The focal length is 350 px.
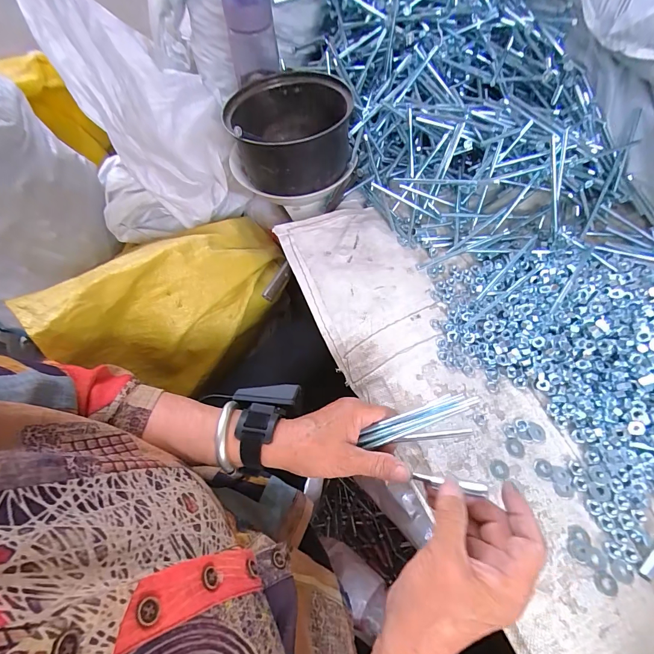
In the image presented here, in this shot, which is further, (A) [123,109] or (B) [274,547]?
(A) [123,109]

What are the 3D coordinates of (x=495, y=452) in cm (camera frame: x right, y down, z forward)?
(18.2, 13.5, 37.9)

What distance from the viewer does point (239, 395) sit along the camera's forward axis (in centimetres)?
37.5

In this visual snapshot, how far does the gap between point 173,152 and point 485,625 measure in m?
0.645

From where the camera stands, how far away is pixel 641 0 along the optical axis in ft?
1.243

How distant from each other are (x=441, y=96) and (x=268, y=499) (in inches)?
22.50

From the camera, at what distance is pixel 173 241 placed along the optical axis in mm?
464

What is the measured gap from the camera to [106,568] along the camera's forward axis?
0.197 m

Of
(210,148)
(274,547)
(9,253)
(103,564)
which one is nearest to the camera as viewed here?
(103,564)

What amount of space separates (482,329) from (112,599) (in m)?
0.417

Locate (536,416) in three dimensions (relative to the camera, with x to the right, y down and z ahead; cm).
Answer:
(23.3, 9.9, 39.1)

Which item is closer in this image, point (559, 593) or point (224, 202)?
point (559, 593)

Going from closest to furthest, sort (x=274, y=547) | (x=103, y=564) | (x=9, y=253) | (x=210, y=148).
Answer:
(x=103, y=564), (x=274, y=547), (x=9, y=253), (x=210, y=148)

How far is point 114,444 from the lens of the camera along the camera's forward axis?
0.906 ft

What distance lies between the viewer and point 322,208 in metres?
0.546

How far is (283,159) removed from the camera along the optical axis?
42.0 cm

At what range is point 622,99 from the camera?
47.0cm

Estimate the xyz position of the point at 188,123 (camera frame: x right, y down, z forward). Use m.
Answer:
(-0.205, -0.301, 0.518)

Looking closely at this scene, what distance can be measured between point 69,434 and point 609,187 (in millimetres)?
685

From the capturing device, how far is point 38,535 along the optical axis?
0.183 m

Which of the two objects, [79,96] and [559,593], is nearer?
[559,593]

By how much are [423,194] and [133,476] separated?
18.94 inches

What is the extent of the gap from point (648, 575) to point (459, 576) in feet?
0.727
